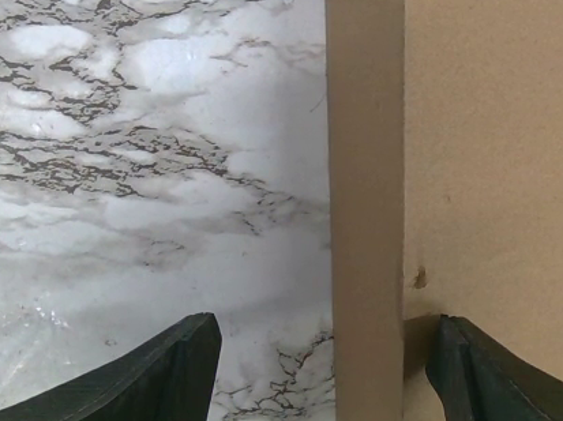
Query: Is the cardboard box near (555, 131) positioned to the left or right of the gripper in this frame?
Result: right
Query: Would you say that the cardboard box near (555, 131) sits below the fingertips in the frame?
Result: no
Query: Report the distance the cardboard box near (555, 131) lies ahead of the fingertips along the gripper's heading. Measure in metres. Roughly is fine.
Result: 0.04 metres
